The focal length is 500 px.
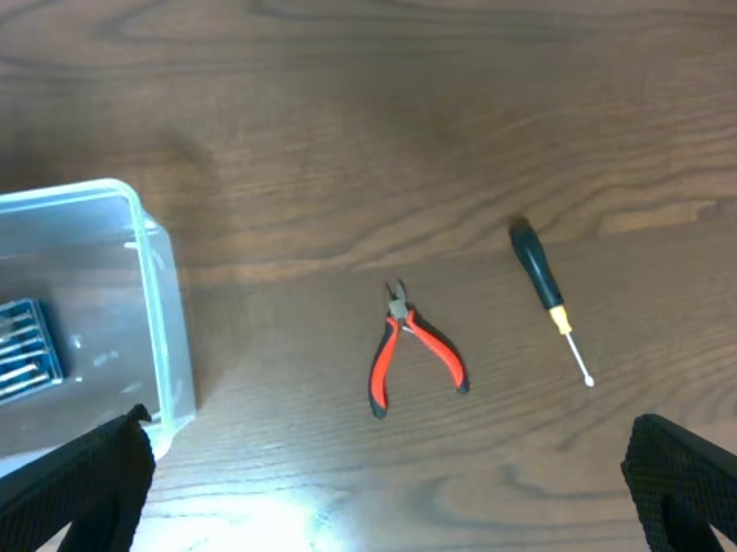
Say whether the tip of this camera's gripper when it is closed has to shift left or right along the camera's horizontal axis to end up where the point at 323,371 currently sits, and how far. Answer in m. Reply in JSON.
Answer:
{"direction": "left", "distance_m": 0.040}

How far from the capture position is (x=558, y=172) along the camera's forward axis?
1.486 feet

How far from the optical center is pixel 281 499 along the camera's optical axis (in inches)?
15.85

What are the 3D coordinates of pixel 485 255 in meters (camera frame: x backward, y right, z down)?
(-0.439, 0.104, -0.018)

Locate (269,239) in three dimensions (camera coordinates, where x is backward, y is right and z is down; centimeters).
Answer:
(-43.1, -8.5, -3.1)

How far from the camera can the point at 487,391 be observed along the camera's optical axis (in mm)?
422

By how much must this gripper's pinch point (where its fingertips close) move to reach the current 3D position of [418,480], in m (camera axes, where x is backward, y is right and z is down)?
(-0.314, 0.039, 0.134)

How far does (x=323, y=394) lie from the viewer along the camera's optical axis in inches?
16.36

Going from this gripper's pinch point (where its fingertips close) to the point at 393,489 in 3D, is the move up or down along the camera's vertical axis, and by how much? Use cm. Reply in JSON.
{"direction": "down", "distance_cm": 14.1}

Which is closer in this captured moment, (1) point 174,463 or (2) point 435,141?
(1) point 174,463

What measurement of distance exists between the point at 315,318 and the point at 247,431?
0.350 feet

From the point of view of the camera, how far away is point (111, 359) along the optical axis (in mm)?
411

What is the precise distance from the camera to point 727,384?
43.3 cm

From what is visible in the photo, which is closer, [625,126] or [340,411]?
[340,411]

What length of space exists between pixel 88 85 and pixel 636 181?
0.504 m

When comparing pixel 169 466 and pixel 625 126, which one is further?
pixel 625 126

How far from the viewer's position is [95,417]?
0.404m

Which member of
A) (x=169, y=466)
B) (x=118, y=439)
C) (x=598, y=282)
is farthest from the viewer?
(x=598, y=282)

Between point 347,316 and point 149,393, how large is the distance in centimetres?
17.2

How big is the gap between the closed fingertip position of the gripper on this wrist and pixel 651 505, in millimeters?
48

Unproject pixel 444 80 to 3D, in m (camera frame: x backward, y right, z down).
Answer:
(-0.460, 0.071, -0.182)

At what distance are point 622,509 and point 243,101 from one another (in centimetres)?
48.4

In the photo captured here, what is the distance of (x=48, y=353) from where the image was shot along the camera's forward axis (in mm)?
389

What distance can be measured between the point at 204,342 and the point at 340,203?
0.164m

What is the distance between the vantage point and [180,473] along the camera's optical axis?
402mm

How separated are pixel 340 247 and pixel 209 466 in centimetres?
20.8

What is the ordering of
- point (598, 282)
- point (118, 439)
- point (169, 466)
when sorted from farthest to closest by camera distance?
point (598, 282), point (169, 466), point (118, 439)
